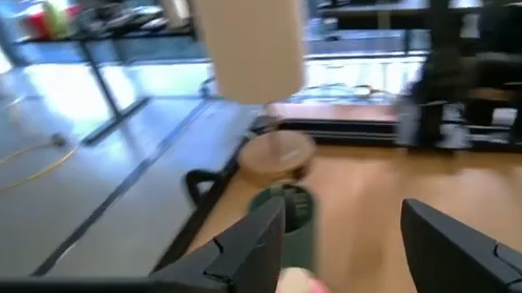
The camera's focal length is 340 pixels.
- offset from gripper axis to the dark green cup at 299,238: 0.9 in to the left, 6.1 in down
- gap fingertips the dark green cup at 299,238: 10.5 in
